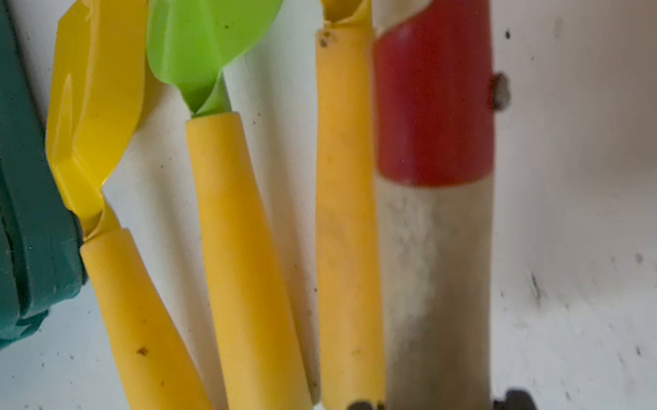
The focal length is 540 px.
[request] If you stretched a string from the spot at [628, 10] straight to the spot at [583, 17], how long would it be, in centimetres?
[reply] 1.1 centimetres
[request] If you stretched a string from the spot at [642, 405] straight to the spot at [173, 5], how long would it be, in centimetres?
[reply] 17.2 centimetres
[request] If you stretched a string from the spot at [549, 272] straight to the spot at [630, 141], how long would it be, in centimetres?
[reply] 3.8 centimetres
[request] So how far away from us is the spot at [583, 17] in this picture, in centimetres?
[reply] 11.9 centimetres
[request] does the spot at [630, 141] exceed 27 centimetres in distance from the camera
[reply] no
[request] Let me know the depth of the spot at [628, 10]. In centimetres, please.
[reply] 11.2 centimetres
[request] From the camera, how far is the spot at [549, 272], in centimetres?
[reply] 13.6 centimetres
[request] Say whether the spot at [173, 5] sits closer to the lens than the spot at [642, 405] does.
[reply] no
